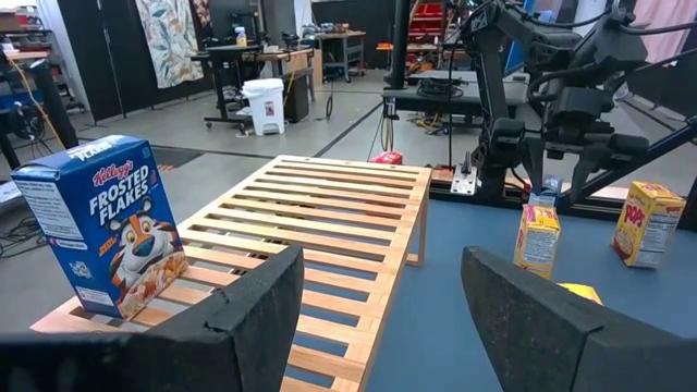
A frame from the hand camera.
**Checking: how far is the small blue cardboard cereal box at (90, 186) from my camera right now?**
The depth is 23.0 cm.

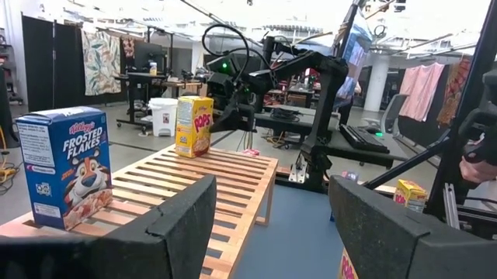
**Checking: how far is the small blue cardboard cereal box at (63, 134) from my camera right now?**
The depth is 25.1 cm.

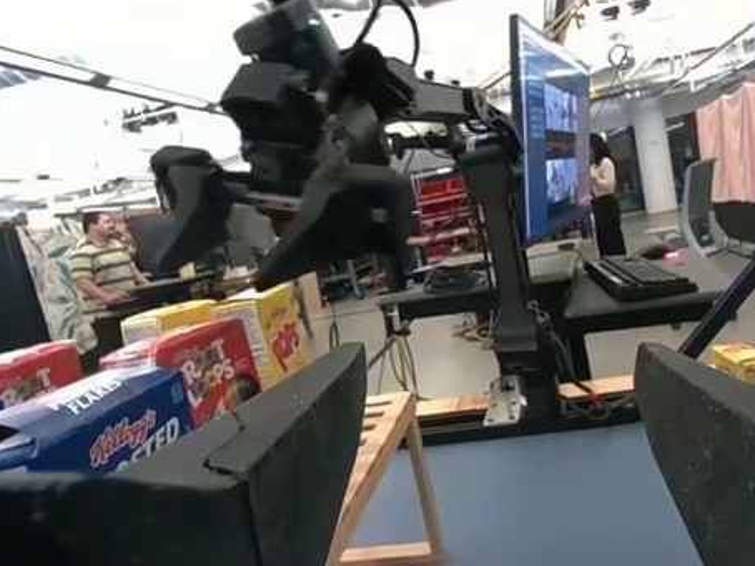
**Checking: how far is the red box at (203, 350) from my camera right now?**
The depth is 32.7 cm.

